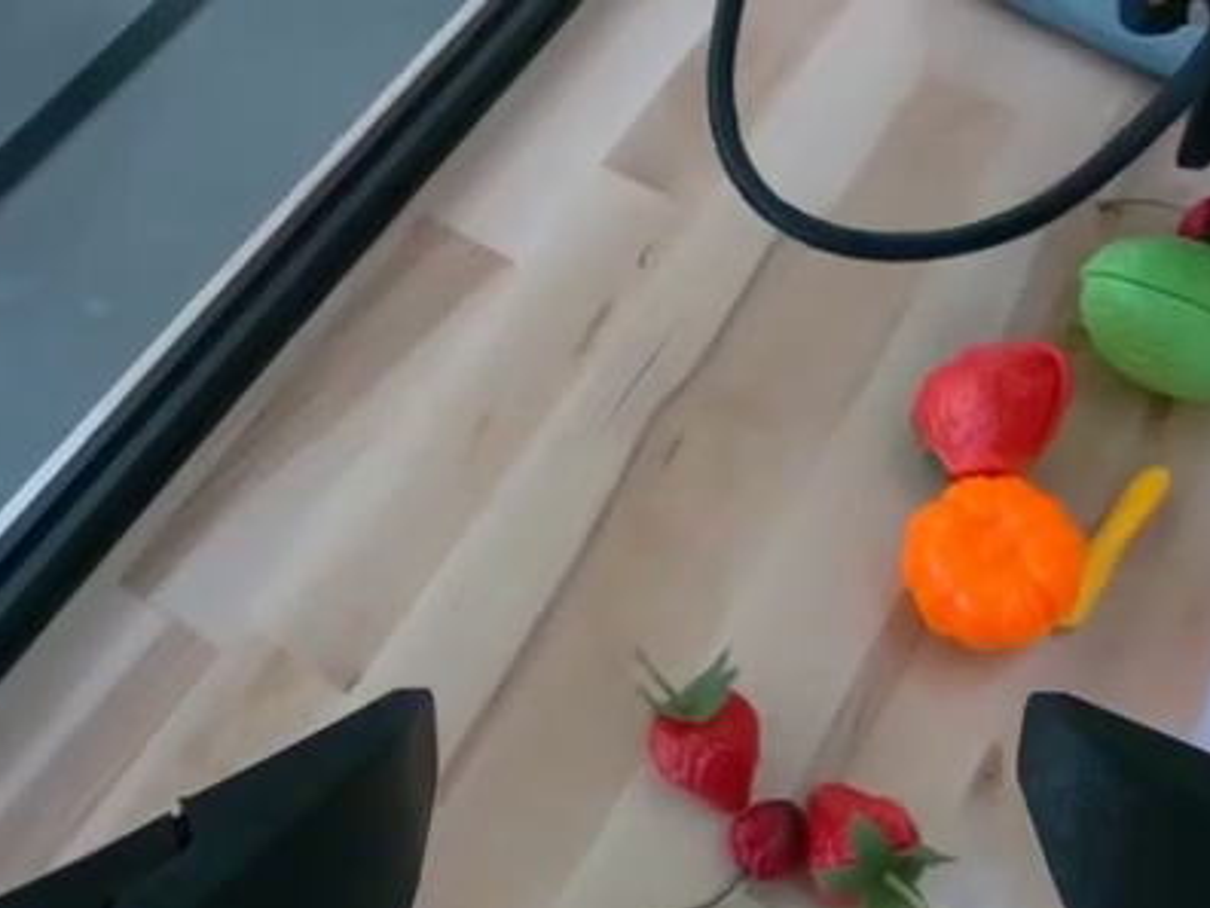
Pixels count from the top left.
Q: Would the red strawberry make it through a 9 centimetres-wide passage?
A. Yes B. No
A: A. Yes
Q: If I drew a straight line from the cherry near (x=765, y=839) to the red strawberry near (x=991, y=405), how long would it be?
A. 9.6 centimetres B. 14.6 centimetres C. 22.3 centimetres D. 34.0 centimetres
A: B. 14.6 centimetres
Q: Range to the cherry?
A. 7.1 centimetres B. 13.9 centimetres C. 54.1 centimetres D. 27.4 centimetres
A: D. 27.4 centimetres
